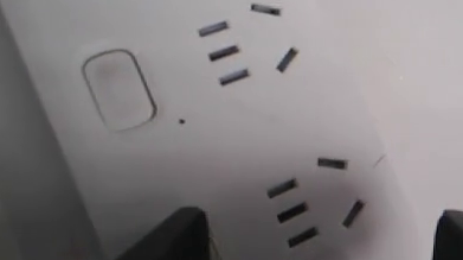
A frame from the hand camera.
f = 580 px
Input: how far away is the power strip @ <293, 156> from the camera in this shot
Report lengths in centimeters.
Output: 14.3 centimeters.
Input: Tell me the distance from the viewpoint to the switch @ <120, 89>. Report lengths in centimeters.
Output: 13.2 centimeters.
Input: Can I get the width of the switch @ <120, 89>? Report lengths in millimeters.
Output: 11 millimeters.
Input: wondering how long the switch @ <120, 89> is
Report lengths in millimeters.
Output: 18 millimeters.
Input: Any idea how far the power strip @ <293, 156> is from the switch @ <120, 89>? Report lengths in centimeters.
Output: 4.3 centimeters.
